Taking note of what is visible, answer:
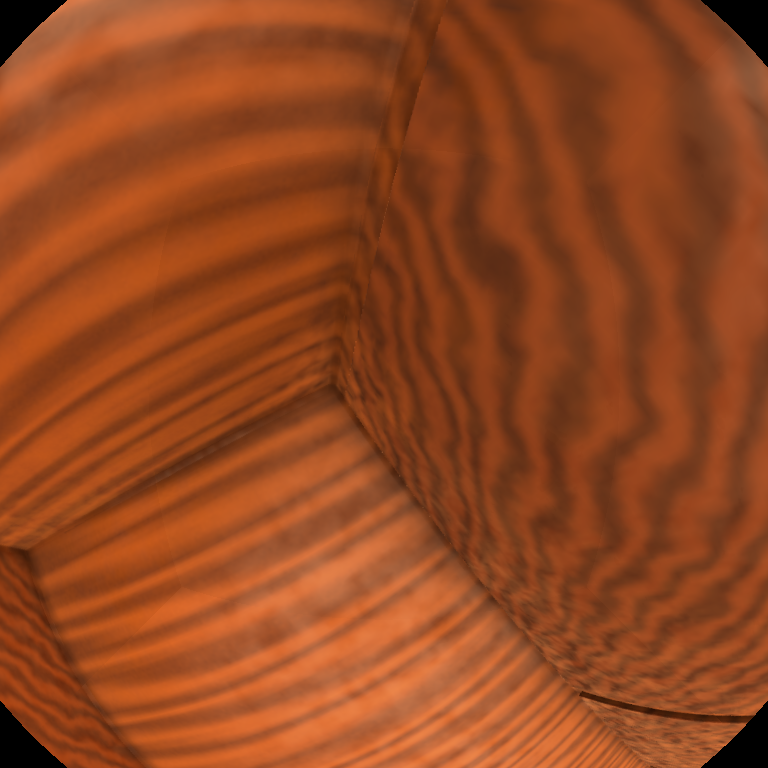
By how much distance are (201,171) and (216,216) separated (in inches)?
1.36

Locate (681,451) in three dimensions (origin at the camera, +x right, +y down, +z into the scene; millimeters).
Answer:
(136, 31, 86)

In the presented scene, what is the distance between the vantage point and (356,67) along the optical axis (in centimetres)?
10.8

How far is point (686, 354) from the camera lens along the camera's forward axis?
0.245 feet

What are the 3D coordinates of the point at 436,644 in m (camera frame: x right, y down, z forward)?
(0.071, 0.354, 0.295)

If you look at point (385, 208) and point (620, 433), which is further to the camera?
point (385, 208)

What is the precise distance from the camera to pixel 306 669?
0.25 m

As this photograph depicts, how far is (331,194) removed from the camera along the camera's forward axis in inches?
7.48

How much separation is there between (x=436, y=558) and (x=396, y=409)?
0.23 metres

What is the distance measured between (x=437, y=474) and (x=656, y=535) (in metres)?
0.21

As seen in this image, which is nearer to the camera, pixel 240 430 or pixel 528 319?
pixel 528 319

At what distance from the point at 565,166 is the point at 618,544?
0.21m

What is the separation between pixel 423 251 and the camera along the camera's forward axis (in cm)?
17.5

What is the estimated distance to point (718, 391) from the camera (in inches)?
2.56

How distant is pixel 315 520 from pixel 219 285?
11.95 inches

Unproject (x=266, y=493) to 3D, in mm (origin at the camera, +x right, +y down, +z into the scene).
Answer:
(-157, 146, 361)

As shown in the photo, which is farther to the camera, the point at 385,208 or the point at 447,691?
the point at 447,691

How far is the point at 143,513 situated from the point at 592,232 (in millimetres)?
529

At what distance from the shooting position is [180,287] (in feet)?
0.56

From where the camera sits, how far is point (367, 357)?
0.30m

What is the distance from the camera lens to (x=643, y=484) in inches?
4.27

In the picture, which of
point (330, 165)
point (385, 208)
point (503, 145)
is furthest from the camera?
point (385, 208)

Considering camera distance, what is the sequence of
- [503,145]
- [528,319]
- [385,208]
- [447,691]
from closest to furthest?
[503,145]
[528,319]
[385,208]
[447,691]
